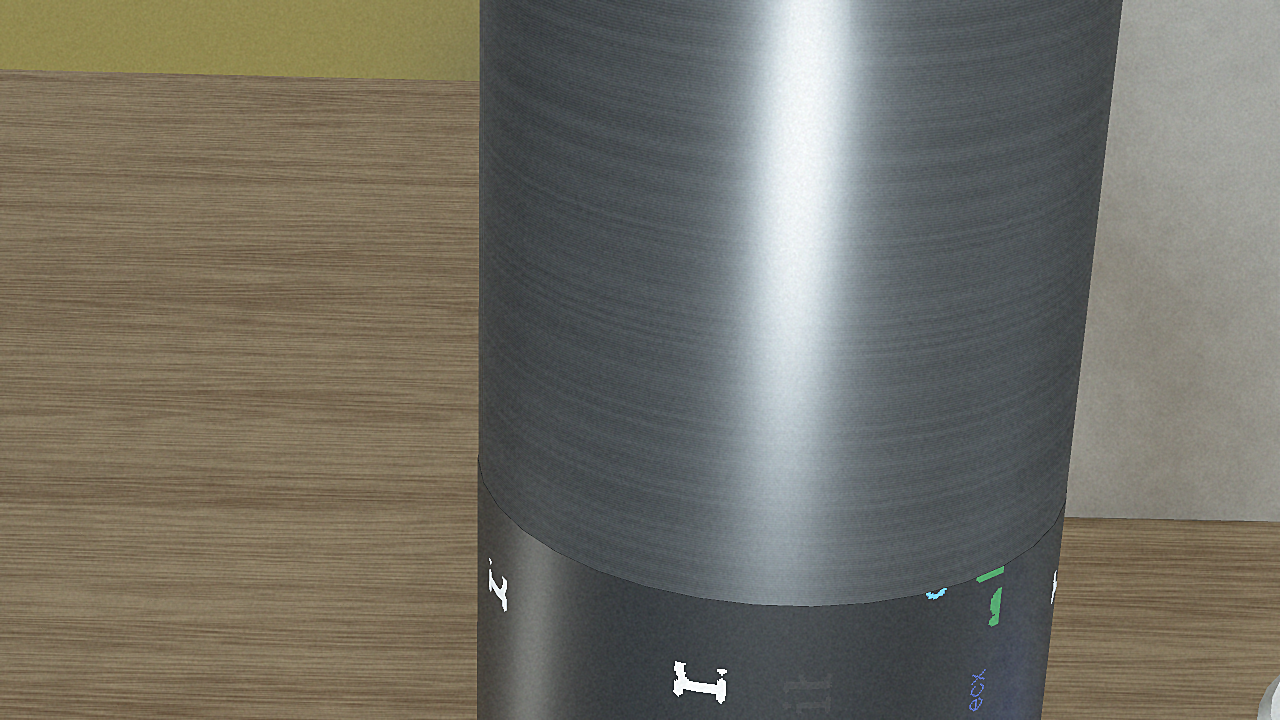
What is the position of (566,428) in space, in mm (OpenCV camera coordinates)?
(-10, 9, 342)

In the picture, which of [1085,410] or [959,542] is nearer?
[959,542]

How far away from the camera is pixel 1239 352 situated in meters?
3.504

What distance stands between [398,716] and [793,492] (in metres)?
2.821

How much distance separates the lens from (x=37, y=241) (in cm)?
442.5

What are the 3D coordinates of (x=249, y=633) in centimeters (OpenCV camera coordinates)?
(-50.5, 35.4, 326.8)

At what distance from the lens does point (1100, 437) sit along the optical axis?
3558 millimetres

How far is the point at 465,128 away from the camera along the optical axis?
16.437 feet

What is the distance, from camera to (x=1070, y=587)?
11.279 ft

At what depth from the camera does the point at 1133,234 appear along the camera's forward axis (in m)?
3.427

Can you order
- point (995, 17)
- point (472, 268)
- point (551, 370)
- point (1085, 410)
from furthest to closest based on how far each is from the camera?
point (472, 268) → point (1085, 410) → point (551, 370) → point (995, 17)

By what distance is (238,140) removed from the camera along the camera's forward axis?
16.111ft

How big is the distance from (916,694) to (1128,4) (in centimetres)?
304.2

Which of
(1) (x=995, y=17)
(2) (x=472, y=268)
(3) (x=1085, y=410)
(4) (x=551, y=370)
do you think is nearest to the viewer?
(1) (x=995, y=17)

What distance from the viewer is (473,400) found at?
390.5 cm

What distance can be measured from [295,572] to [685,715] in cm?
310.9

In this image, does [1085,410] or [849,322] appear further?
[1085,410]

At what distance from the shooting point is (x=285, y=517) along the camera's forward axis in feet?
11.648

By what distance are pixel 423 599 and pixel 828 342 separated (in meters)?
3.068

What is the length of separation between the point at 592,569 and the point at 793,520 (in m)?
0.031

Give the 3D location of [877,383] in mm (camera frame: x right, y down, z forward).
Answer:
(31, 3, 327)

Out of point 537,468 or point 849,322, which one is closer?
point 849,322

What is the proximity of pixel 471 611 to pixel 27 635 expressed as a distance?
1.877 ft
